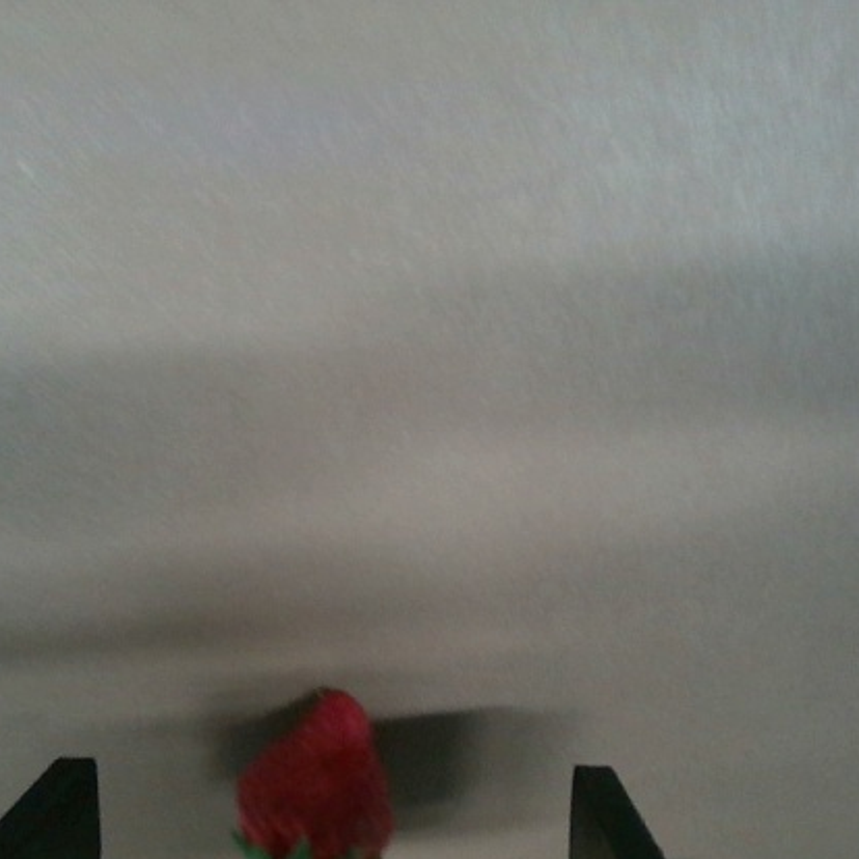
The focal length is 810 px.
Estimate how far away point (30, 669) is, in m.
0.164
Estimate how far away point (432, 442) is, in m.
0.155
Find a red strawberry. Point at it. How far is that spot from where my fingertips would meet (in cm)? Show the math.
Where the fingertips would meet: pixel (335, 811), depth ≈ 16.4 cm
Red strawberry: pixel (312, 797), depth ≈ 15.2 cm
Ahead = object depth − fingertip depth = 15.2 − 16.4 = -1.2 cm
Right of the fingertips ≈ -0.4 cm
Down from the fingertips ≈ -0.7 cm
Distance = √(ahead² + right² + down²) = √((-1.2)² + (-0.4)² + (-0.7)²) = 1.4 cm
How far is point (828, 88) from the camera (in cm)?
14.0
